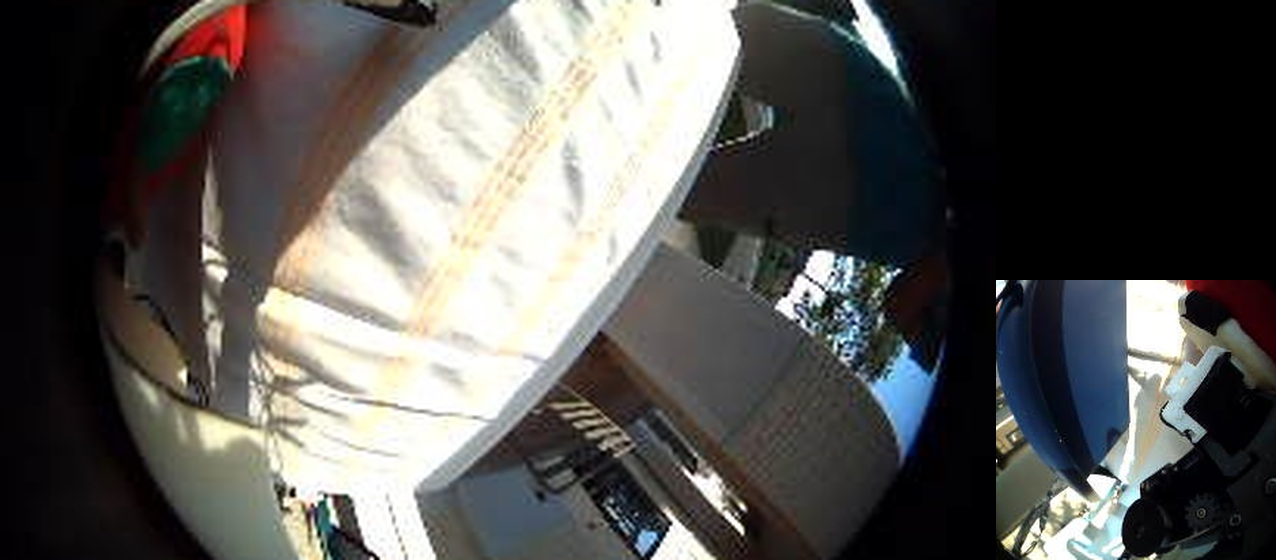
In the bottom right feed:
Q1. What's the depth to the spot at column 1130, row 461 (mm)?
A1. about 203 mm

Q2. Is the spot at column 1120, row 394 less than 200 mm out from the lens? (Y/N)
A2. Y

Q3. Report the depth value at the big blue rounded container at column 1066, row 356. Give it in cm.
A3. about 4 cm

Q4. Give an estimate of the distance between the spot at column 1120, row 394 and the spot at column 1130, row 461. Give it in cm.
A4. about 15 cm

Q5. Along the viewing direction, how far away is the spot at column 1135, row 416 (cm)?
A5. about 13 cm

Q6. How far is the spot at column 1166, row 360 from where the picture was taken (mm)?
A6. about 79 mm

